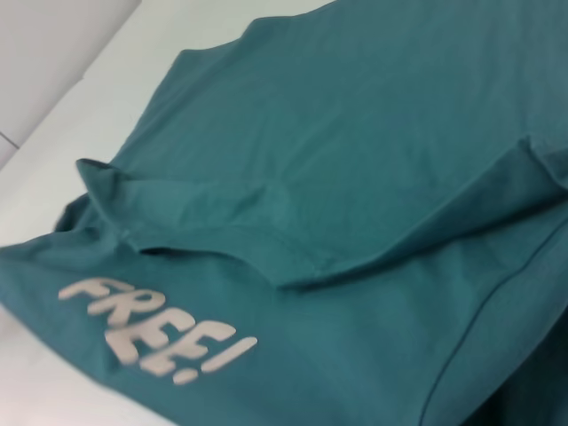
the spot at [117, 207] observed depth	52.9 cm
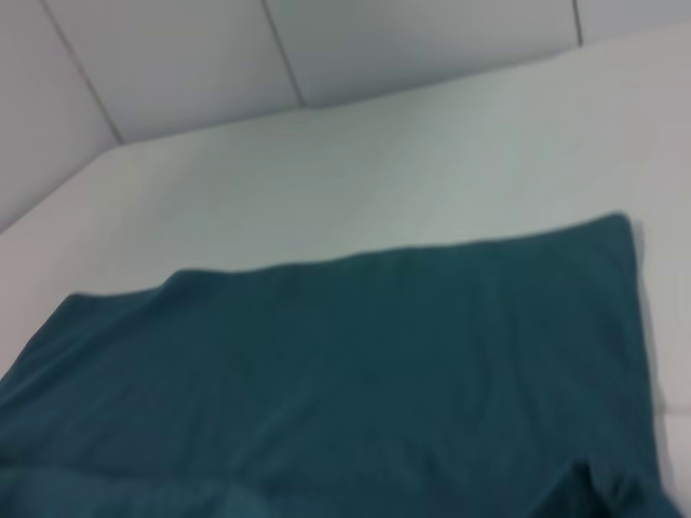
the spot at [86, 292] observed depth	66.9 cm
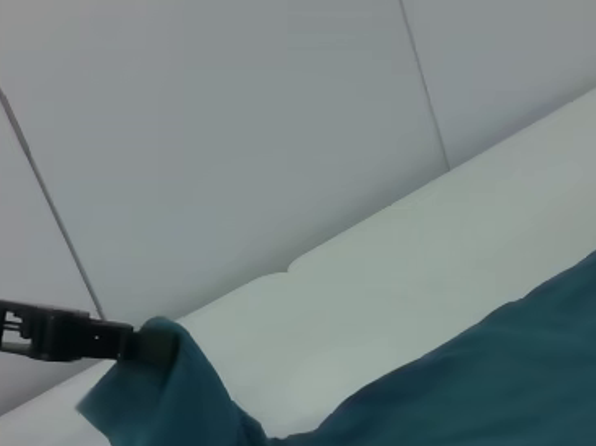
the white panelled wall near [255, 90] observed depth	86.9 cm
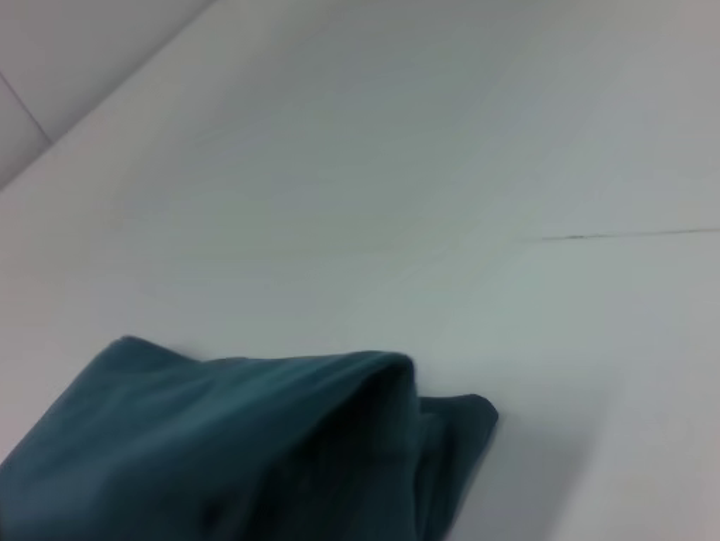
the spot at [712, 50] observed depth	51.1 cm
